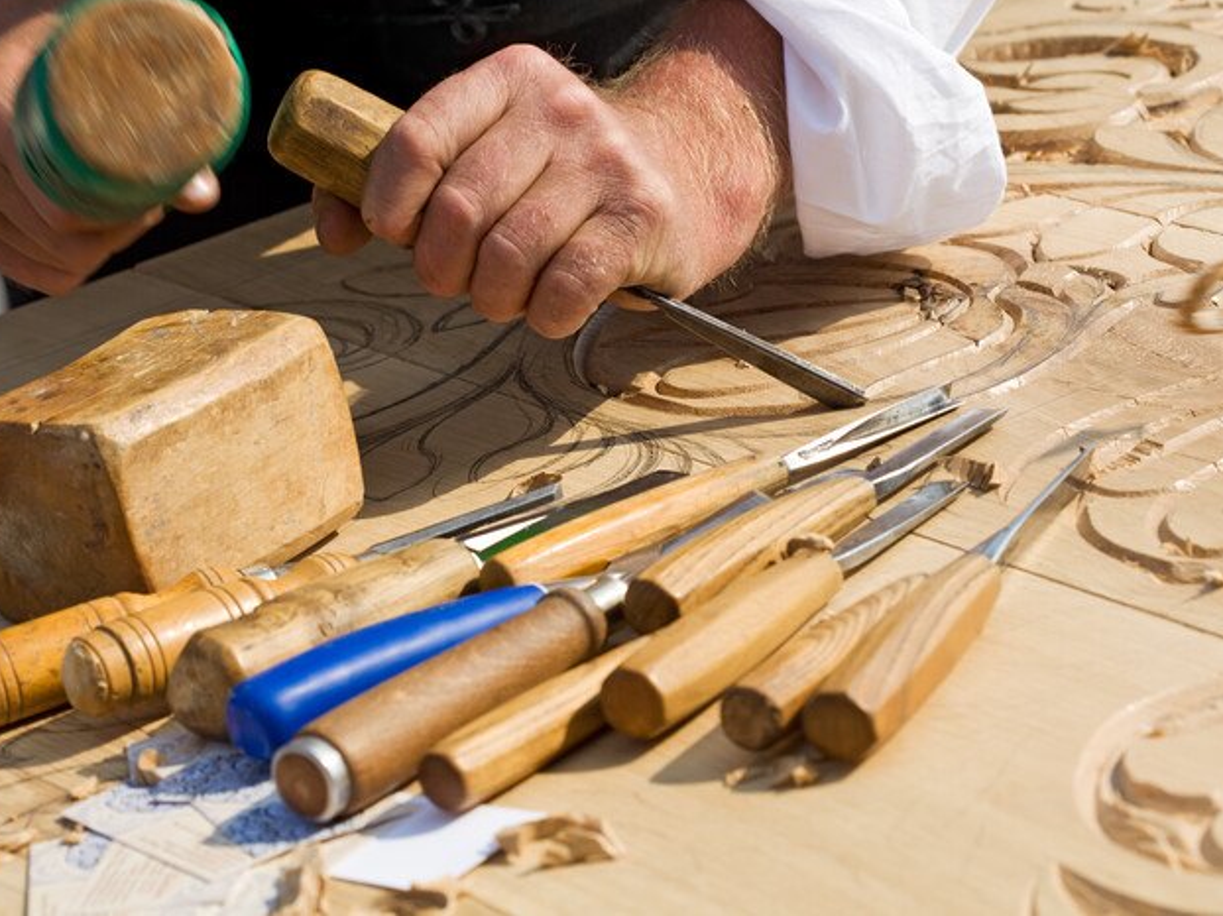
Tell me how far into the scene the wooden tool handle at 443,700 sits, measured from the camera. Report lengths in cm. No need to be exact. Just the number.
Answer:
89
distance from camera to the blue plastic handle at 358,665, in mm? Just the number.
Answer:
912
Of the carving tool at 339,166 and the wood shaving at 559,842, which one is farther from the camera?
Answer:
carving tool
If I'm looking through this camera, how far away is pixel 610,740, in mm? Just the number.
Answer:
931
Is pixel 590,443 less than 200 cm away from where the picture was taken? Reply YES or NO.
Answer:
YES
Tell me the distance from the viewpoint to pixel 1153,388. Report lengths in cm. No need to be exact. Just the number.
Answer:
114
